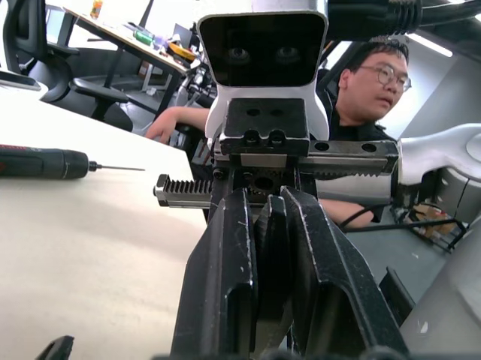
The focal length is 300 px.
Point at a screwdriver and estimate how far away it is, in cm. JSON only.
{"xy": [46, 163], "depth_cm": 36.5}
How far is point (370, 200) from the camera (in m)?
0.30
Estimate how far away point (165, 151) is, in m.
0.63
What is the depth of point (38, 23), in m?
1.07
